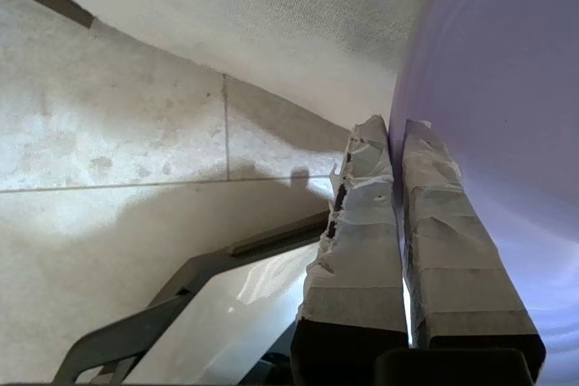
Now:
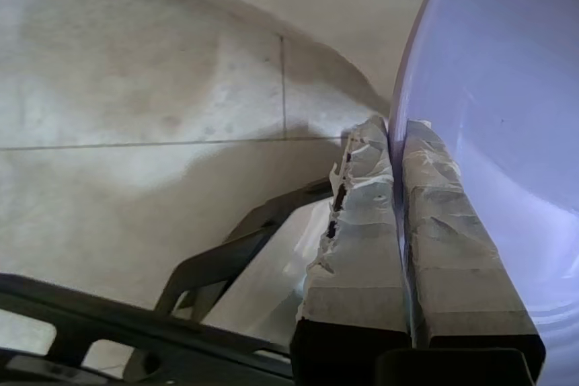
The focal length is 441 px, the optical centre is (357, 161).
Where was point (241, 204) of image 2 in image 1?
[180, 250]
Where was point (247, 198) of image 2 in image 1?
[187, 244]
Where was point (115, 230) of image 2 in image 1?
[38, 282]
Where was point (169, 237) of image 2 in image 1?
[100, 287]
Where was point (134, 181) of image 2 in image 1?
[59, 228]
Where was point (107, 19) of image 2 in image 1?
[27, 53]
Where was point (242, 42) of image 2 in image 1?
[180, 76]
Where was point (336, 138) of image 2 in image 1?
[286, 179]
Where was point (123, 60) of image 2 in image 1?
[46, 97]
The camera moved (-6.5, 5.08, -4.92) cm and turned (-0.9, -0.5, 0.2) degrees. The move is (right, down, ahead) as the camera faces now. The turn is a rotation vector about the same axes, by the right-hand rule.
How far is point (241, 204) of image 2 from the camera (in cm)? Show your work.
In image 1: (180, 250)
Lens distortion: small
With the camera's turn undone = (180, 250) rotated by (0.9, 0.5, -0.2) degrees = (185, 243)
Disparity in x = 185 − 241 = -56 px
Pixels from centre = 185 − 357 = -172 px
Depth = (focal length × move right − pixels from centre × move ahead) ÷ disparity = (441 × (-6.5) − (-172) × (-4.92)) ÷ (-56) = (-2866.5 − 846.24) ÷ (-56) = -3712.74 ÷ (-56) = 66.3 cm
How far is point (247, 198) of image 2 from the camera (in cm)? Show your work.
In image 1: (187, 244)
Lens distortion: small
With the camera's turn undone = (187, 244) rotated by (0.9, 0.5, -0.2) degrees = (192, 237)
Disparity in x = 192 − 247 = -55 px
Pixels from centre = 192 − 357 = -165 px
Depth = (focal length × move right − pixels from centre × move ahead) ÷ disparity = (441 × (-6.5) − (-165) × (-4.92)) ÷ (-55) = (-2866.5 − 811.8) ÷ (-55) = -3678.3 ÷ (-55) = 66.9 cm
